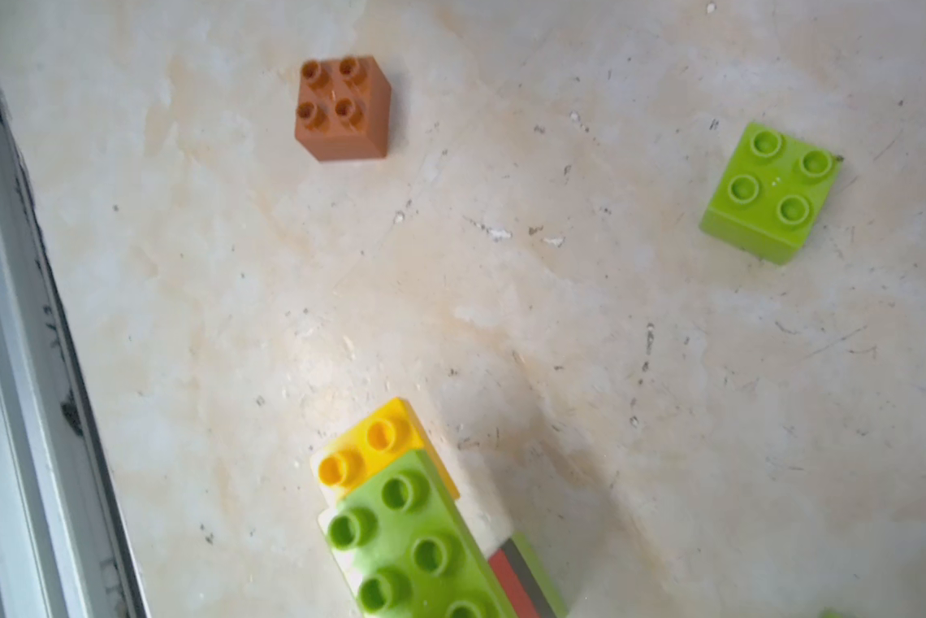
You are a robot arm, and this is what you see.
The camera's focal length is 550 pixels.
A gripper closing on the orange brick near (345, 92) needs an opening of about 3.7 centimeters.
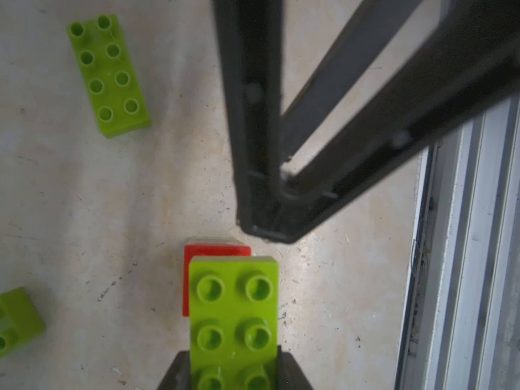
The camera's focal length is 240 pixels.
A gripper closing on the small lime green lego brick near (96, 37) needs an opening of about 2.9 centimeters.
